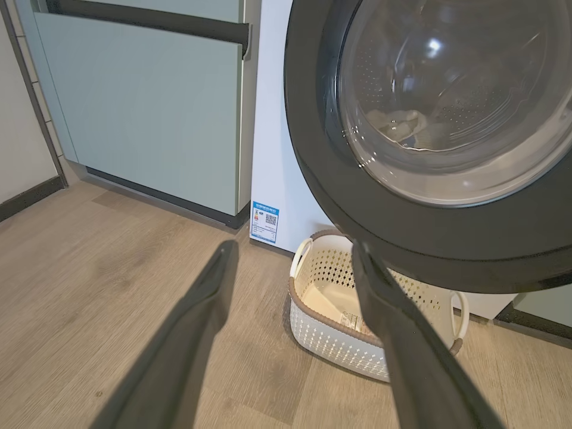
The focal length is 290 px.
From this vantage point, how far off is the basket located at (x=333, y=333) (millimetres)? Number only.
460
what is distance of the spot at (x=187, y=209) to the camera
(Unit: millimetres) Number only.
858
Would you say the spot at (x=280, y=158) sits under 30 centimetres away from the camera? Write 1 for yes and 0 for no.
0
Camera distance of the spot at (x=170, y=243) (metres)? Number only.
0.775
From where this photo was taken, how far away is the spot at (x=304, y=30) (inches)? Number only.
15.9
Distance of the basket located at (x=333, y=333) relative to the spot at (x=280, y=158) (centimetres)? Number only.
33.4
